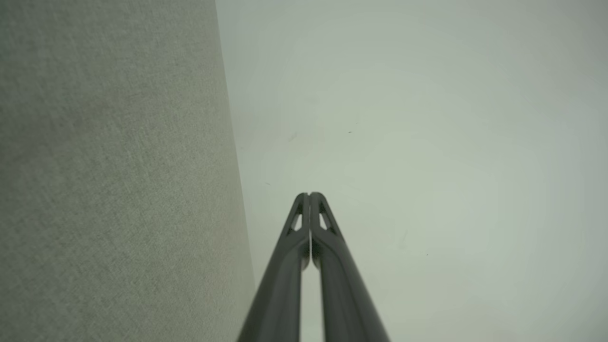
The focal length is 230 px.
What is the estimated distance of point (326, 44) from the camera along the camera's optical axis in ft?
1.753

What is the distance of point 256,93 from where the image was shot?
0.588 metres

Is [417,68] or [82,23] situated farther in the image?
[417,68]

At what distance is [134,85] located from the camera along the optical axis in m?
0.157

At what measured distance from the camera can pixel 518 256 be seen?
746 mm

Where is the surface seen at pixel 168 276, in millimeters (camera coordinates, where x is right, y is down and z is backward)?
(-108, 92, -188)

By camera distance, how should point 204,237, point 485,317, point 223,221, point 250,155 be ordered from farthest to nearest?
point 485,317
point 250,155
point 223,221
point 204,237

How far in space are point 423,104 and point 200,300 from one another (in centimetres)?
60.6

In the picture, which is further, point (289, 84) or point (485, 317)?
point (485, 317)

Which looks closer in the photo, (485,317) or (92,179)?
(92,179)

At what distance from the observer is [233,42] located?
542 millimetres

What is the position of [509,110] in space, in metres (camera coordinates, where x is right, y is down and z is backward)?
(0.527, -0.137, -0.571)

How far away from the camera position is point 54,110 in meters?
0.107

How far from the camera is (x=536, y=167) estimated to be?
0.625 m

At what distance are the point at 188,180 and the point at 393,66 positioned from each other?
52.3cm

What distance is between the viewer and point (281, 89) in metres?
0.581

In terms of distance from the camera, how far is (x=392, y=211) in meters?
0.712

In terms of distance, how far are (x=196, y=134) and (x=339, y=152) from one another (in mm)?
457

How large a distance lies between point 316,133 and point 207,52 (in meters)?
0.386

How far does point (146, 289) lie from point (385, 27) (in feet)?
1.992

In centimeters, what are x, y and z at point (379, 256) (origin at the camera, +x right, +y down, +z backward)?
(26.6, 31.2, -78.9)

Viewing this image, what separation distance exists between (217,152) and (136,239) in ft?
0.490

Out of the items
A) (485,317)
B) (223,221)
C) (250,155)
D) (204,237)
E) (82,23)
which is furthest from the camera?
(485,317)
